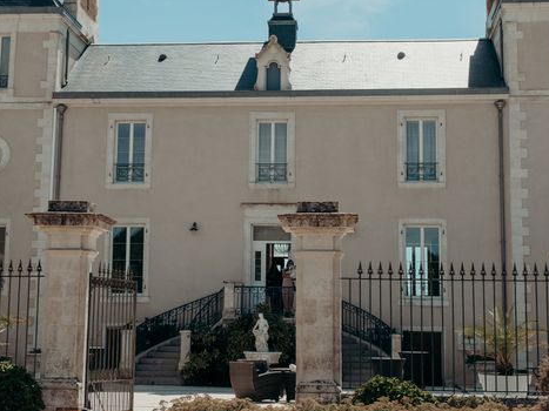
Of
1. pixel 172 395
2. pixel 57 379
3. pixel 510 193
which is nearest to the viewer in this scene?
pixel 57 379

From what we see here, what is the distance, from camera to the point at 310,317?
37.0 feet

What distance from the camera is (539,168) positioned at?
875 inches

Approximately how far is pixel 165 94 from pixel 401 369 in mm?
12077

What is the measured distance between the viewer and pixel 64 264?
12.1 m

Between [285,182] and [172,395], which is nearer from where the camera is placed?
[172,395]

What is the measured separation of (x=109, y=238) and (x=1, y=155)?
341cm

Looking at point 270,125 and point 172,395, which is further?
point 270,125

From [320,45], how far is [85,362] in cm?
1536

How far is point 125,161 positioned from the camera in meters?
23.4

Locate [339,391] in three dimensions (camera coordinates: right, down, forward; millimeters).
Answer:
(754, 2172, 11181)

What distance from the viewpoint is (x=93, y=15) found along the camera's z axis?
89.2ft

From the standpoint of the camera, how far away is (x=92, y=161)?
76.6ft

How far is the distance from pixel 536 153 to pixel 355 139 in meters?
4.25

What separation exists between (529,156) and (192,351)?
8991 millimetres

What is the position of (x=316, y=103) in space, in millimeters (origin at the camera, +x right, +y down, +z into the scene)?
(1027, -2466, 23104)

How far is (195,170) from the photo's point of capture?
23259 millimetres

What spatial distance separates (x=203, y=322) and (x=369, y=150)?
5673mm

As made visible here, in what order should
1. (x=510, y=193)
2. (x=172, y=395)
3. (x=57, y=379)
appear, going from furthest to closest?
(x=510, y=193)
(x=172, y=395)
(x=57, y=379)

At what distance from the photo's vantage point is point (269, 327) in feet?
66.6

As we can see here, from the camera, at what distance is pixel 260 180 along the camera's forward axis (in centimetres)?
2312

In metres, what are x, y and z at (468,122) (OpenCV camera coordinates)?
(4.62, -1.97, 22.70)

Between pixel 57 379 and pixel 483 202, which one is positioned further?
pixel 483 202
